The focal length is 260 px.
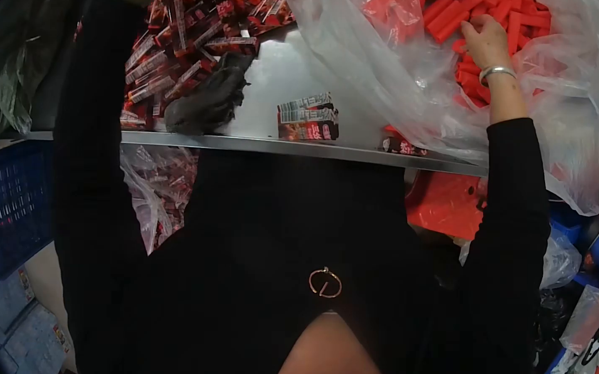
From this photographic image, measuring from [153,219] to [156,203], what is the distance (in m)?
0.069

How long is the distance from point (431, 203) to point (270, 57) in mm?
521

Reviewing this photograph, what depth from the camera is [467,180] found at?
0.595m

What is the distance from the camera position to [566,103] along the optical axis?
225 mm

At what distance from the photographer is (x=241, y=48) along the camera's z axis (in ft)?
1.118

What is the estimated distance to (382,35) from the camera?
0.323 meters

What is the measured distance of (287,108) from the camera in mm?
383

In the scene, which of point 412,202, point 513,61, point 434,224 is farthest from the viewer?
point 412,202

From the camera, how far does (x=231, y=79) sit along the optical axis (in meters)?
0.348

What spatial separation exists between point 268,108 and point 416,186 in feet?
1.559

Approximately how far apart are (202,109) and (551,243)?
2.940ft

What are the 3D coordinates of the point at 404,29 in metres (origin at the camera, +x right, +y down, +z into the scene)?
(0.139, -0.227, 0.295)

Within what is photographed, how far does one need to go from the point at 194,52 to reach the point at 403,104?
31.6 centimetres

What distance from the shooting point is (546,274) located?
448mm

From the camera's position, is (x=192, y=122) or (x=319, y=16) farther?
(x=192, y=122)

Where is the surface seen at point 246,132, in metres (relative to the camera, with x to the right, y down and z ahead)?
(-0.084, -0.083, 0.388)

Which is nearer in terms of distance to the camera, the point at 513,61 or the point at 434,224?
the point at 513,61

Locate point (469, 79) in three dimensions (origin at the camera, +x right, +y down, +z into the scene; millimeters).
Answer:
(287, -190, 347)

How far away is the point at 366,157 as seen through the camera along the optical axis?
0.410 m

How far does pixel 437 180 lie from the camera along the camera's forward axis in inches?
23.47

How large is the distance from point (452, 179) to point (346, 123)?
15.36 inches

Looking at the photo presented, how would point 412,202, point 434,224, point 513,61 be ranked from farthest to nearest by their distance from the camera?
1. point 412,202
2. point 434,224
3. point 513,61

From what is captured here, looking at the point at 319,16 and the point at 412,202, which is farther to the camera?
the point at 412,202
